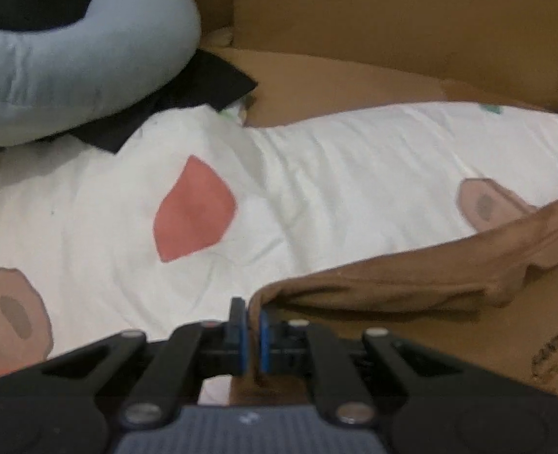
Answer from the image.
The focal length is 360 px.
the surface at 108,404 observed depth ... 6 cm
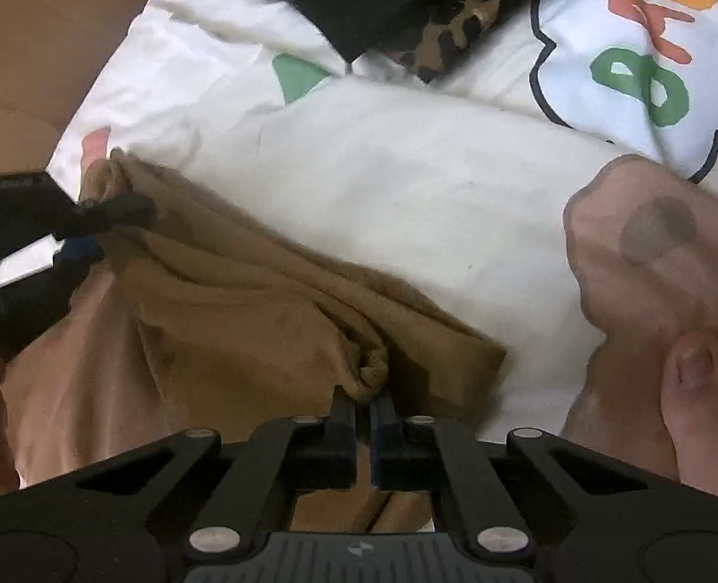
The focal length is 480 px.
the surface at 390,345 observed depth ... 17 cm
